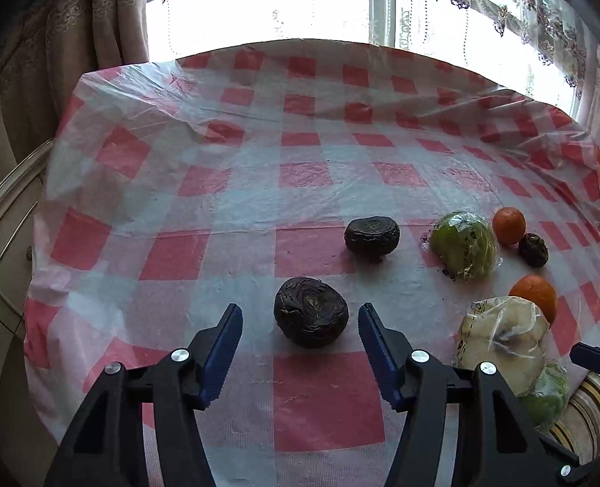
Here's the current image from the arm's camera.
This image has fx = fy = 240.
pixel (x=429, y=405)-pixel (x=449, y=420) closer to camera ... pixel (x=429, y=405)
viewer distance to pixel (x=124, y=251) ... 180 mm
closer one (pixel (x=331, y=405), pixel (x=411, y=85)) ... pixel (x=331, y=405)
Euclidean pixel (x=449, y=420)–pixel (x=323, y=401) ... 76 mm
